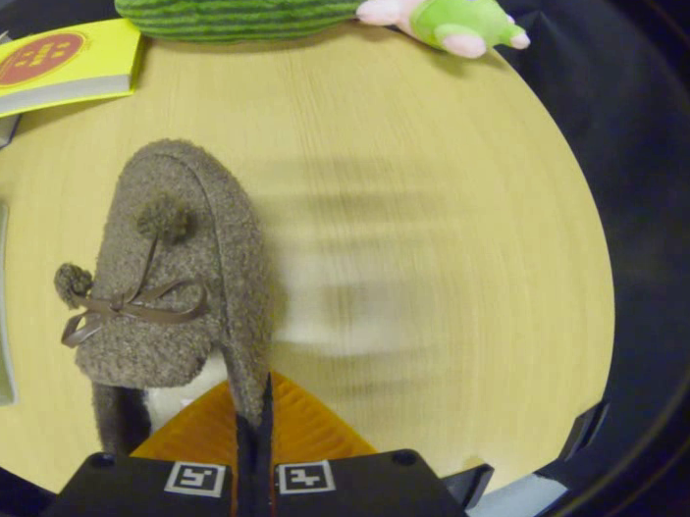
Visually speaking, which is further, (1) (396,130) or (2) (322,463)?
(1) (396,130)

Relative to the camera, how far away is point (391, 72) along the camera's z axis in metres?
0.308

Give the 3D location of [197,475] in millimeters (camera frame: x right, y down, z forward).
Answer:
(-32, 64, 58)

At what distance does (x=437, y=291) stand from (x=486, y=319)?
0.178 ft

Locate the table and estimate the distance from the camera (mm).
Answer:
(419, 217), 263 mm

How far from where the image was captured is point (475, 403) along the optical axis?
9.09 inches

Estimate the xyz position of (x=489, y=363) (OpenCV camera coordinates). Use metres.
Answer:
(0.128, 0.097, 0.241)

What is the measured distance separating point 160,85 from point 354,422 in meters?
0.432

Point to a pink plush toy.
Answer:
[449, 17]

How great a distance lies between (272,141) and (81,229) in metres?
0.204

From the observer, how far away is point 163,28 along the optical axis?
0.749ft

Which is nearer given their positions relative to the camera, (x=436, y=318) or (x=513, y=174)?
(x=436, y=318)

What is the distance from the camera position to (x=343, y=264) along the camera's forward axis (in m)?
0.245

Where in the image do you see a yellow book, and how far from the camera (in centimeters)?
(47,70), 18.2 centimeters

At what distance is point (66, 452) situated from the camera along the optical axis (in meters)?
0.167

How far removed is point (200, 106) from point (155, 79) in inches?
3.80

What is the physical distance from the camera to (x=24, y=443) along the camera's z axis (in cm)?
15.5

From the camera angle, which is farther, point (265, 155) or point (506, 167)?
point (506, 167)

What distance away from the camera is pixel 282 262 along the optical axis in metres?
0.239

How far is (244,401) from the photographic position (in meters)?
0.106
